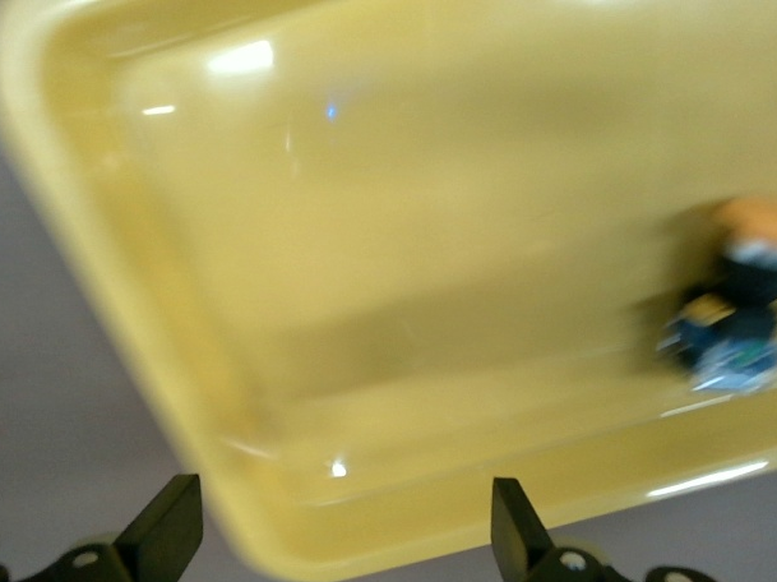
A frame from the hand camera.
Prompt: Should the TCP slide left or right to align with the yellow tray seen at x=394, y=255?
Response: Right.

Prompt: Which way, and how far, should the hand shift sideways to be centered on the orange-yellow button seen at x=706, y=309?
Response: Right 5.8 inches.

Prompt: Along the approach direction, how far must the gripper still advance to reach the orange-yellow button seen at x=706, y=309?
Response: 1.9 inches.

Prompt: What's the approach distance from the fingertips to the yellow tray seen at x=394, y=255?
Response: 2.1 inches.

